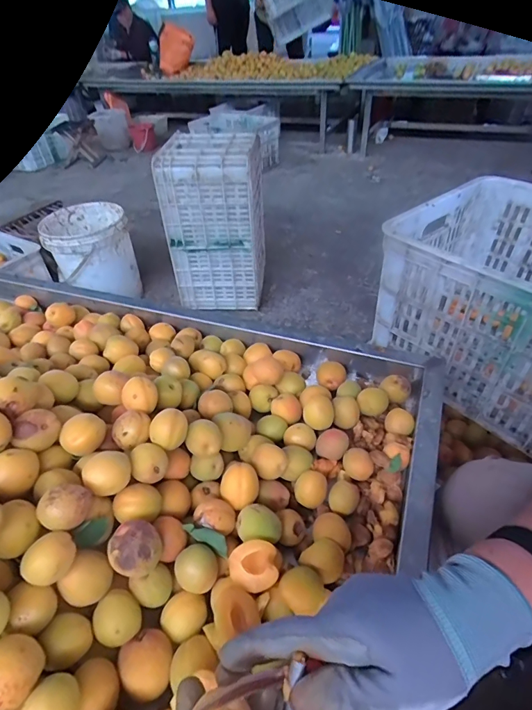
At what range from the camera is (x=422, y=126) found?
2.165 m

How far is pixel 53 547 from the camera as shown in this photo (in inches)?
12.53

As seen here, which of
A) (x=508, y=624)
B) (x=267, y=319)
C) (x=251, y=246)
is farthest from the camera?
(x=267, y=319)

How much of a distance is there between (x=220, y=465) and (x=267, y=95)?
2.286 m

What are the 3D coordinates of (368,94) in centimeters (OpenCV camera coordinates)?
(46.7, -118.6, 178.3)

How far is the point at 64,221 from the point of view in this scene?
1328mm

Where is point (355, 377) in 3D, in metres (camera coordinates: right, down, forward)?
(0.140, 0.035, 0.613)

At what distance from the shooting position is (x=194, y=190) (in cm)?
107.0

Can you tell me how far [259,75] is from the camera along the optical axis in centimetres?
206.6

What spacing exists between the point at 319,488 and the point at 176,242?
94.4cm

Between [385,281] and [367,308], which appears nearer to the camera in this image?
[385,281]

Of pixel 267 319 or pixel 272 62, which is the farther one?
pixel 272 62

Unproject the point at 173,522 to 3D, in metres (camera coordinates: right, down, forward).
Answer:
(-0.092, 0.167, 0.389)

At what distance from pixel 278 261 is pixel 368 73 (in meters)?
1.001

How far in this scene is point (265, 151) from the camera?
2.098 meters

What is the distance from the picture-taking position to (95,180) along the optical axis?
7.250 ft

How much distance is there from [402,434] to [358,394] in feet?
0.246

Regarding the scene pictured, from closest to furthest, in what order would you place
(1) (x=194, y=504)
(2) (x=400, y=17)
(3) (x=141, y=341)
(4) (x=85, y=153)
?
(1) (x=194, y=504), (3) (x=141, y=341), (2) (x=400, y=17), (4) (x=85, y=153)

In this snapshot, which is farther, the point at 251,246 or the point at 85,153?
the point at 85,153

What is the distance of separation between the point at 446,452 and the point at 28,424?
653mm

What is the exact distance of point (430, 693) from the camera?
0.693 feet

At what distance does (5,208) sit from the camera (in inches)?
79.53

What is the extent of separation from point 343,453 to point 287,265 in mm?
1154
